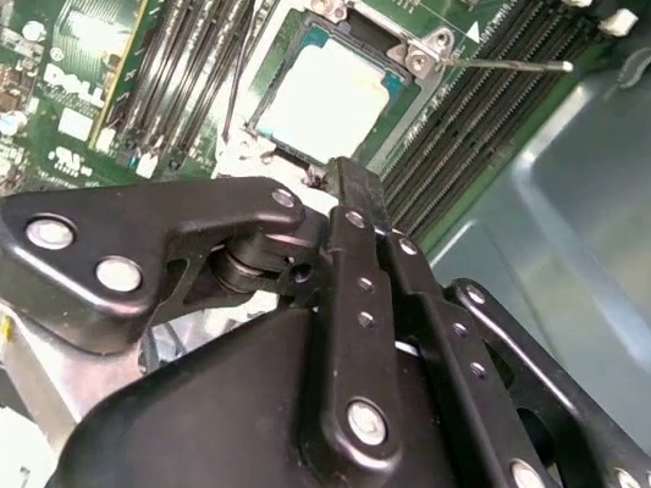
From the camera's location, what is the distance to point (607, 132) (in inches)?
7.54

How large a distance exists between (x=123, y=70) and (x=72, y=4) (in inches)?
1.66

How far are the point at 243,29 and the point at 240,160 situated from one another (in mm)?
56

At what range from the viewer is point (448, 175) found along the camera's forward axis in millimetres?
233

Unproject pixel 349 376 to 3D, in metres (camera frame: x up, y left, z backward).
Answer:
(-0.018, -0.003, -0.068)

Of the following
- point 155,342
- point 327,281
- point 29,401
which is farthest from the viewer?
point 155,342

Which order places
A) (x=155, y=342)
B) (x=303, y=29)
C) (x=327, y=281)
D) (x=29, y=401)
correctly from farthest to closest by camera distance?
1. (x=155, y=342)
2. (x=303, y=29)
3. (x=327, y=281)
4. (x=29, y=401)

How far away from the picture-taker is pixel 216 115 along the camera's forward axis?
8.42 inches

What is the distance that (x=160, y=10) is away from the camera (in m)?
0.180

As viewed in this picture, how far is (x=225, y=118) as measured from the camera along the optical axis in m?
0.214

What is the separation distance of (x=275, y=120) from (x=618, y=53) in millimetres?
146

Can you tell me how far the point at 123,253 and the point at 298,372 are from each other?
3.2 cm

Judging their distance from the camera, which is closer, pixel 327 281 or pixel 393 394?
pixel 393 394

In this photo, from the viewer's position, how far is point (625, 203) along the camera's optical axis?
17.0 cm

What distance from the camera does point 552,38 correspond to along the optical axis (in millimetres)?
197

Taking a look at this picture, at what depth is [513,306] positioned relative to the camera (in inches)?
7.66

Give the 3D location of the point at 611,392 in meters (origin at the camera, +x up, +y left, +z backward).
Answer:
(-0.043, -0.083, -0.144)

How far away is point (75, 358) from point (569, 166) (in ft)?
0.653

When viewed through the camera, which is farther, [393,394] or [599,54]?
[599,54]

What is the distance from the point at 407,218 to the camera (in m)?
0.247

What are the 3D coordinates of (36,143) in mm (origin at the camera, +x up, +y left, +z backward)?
(48, 137, -222)

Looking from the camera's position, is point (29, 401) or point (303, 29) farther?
point (303, 29)
